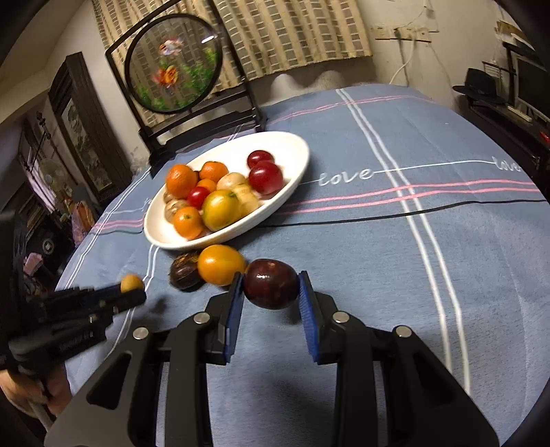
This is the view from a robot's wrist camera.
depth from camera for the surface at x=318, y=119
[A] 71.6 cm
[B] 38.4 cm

B

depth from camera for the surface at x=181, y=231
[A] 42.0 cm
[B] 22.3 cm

B

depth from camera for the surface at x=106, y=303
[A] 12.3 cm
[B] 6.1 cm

A

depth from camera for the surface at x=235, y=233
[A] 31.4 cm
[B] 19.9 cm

B

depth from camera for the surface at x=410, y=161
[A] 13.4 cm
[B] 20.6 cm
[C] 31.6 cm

B

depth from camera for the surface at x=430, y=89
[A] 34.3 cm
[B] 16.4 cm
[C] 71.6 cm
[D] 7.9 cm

C

